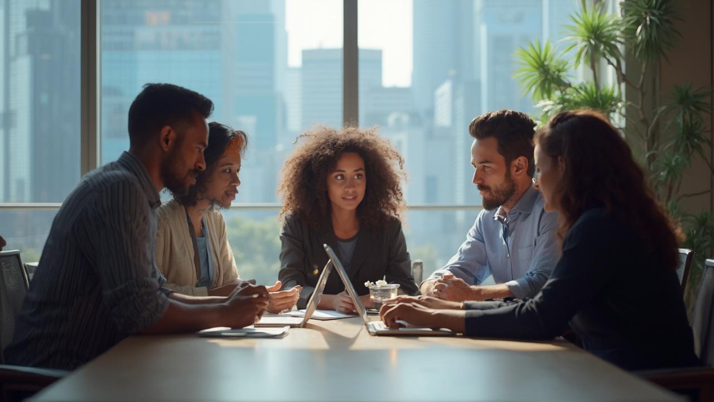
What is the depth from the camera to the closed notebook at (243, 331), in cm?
178.5
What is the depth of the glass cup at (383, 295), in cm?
225.8
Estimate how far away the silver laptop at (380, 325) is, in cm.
188.3
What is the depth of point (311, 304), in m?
2.078
